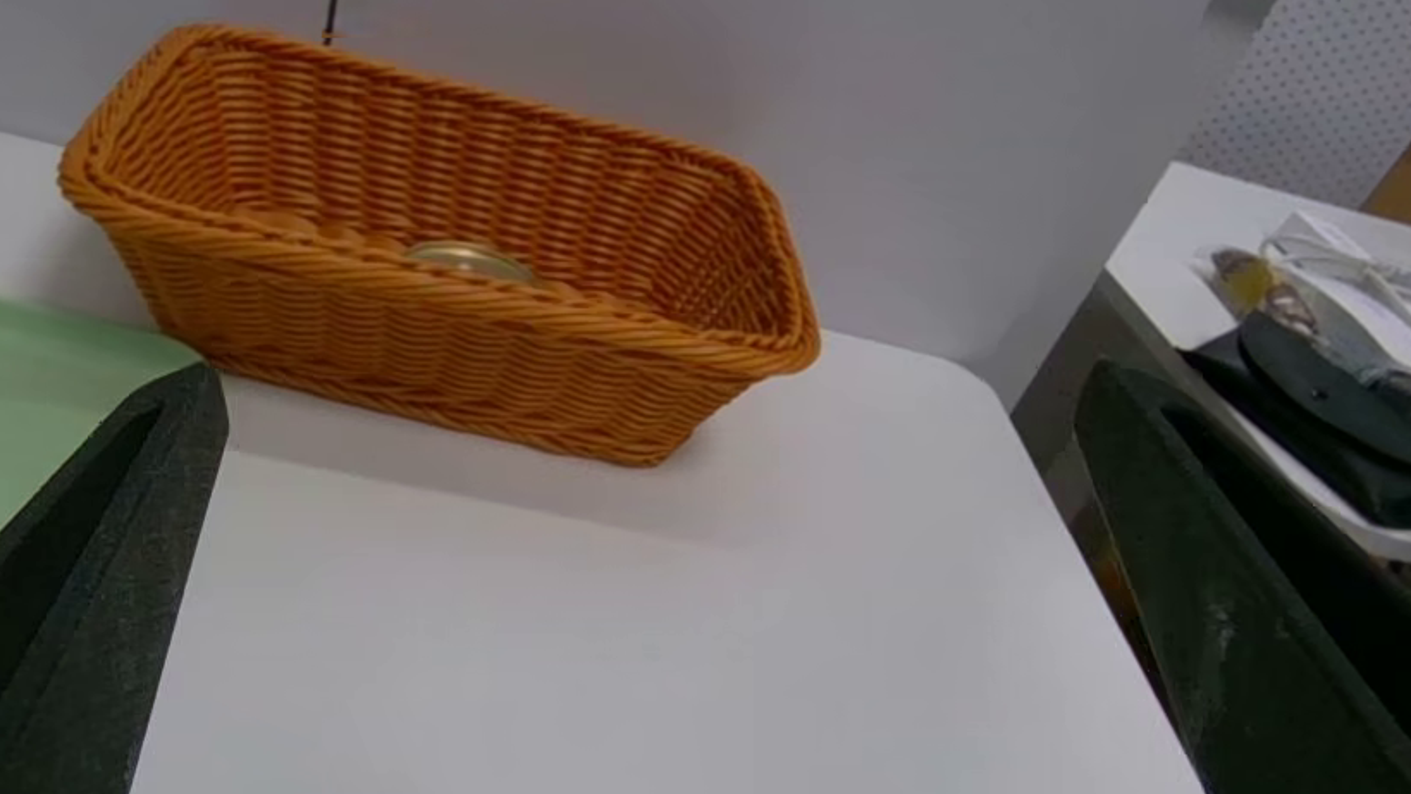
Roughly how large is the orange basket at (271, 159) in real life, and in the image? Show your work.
Real size ~ 28.8 cm
Opposite edges: (66, 152), (815, 353)
Size in pixels = sqrt((815 - 66)**2 + (353 - 152)**2) = 776 px
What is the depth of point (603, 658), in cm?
39.9
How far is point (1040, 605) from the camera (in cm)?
48.8
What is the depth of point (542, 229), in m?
0.569
